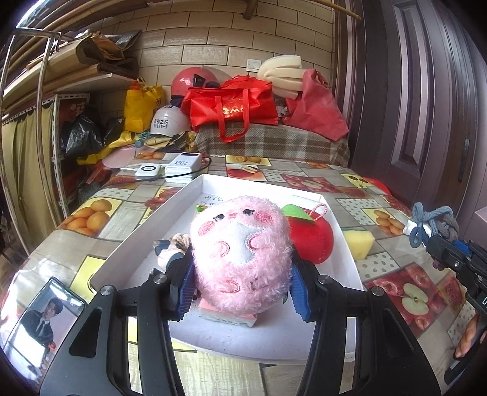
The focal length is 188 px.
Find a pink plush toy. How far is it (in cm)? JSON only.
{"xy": [239, 259], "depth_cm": 8.4}
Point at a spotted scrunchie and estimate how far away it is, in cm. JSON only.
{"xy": [169, 243], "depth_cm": 16.5}
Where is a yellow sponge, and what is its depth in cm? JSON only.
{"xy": [357, 243], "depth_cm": 21.9}
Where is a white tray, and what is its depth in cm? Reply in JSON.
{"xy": [122, 252], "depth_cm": 16.5}
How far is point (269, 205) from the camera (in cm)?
11.0
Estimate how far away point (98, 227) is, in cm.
23.4
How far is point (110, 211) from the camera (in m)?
0.276
